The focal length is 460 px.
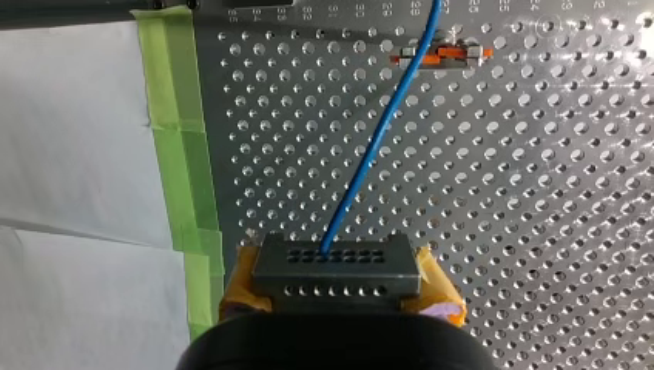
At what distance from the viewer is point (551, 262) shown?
0.376 meters

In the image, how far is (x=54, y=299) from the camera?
0.522 meters

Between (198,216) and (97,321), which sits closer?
(198,216)

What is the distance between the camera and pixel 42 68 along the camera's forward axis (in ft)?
1.366

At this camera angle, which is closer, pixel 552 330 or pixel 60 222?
pixel 552 330

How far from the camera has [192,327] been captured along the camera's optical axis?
479 mm

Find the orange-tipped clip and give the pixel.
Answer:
(438, 57)

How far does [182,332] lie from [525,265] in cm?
34.0

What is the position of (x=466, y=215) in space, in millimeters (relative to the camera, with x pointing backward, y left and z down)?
(-375, -111, 14)

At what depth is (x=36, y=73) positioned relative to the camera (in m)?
0.419

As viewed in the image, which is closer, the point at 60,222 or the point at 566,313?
the point at 566,313

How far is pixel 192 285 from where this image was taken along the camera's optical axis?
0.460 metres

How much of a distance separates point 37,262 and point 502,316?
475 mm

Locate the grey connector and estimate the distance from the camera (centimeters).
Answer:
(337, 267), 11.5 centimeters

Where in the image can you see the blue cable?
(370, 154)

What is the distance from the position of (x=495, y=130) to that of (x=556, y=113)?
4.2cm

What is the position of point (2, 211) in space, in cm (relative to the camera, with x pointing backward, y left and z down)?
(-49.5, 34.7, 1.5)

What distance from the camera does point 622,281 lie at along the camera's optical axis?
0.366 metres

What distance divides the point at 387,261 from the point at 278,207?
0.298 m

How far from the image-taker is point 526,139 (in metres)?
0.345
